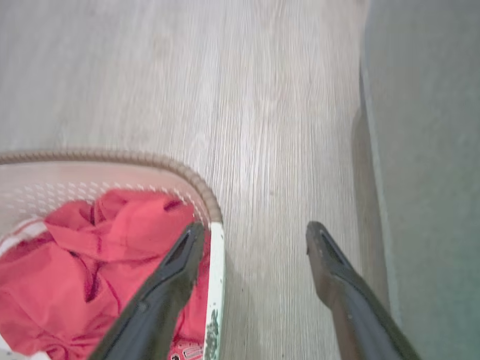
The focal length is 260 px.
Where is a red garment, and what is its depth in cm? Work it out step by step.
Location: (63, 280)
Endpoints: (11, 348), (133, 191)
Size in pixels = √((133 − 11)² + (348 − 191)²) = 199 px
Actual size ≈ 20.1 cm
Distance = focal length × actual size ÷ size in pixels = 260 × 20.1 ÷ 199 = 26.3 cm
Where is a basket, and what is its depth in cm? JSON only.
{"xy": [6, 187], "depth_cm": 24.4}
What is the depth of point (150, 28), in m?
0.475
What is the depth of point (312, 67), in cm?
42.0
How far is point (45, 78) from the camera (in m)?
0.454
